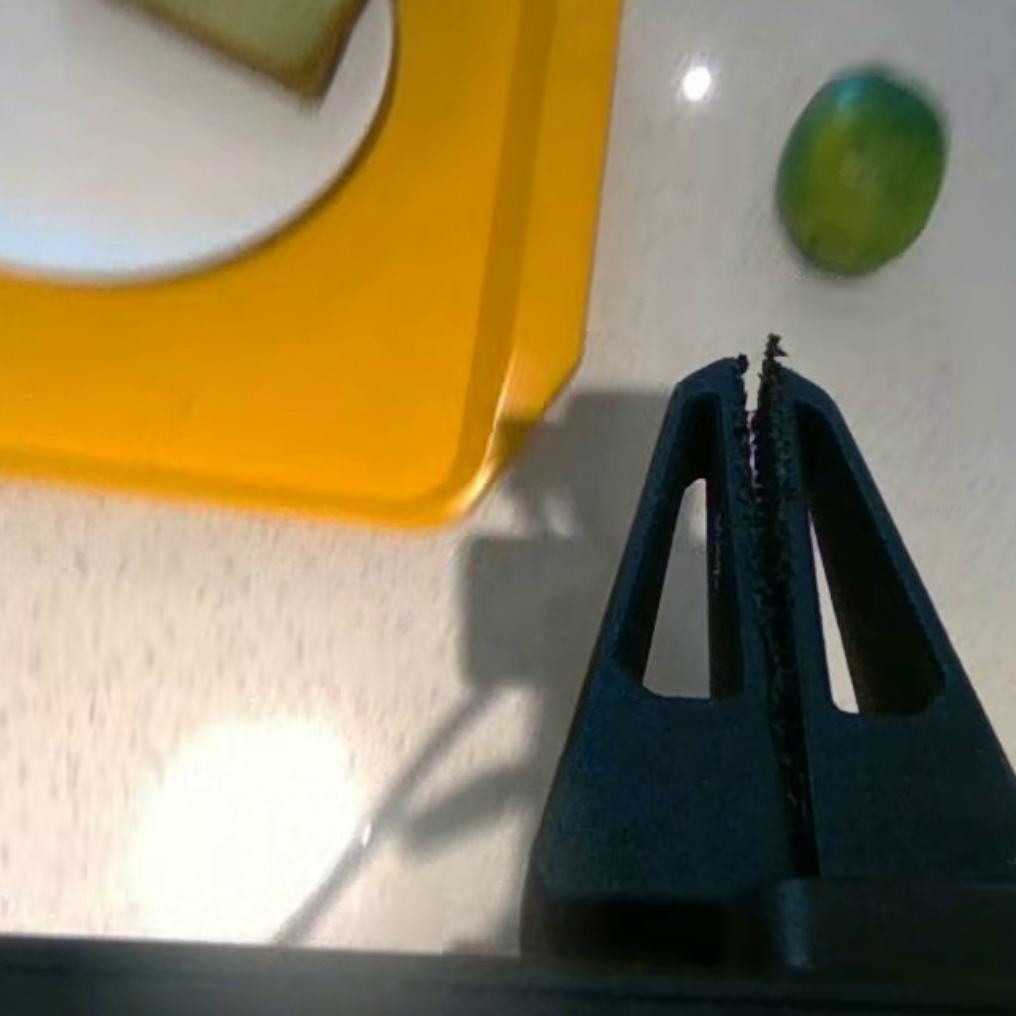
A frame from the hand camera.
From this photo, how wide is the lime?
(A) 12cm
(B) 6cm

B

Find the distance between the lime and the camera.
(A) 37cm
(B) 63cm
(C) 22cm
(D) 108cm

A

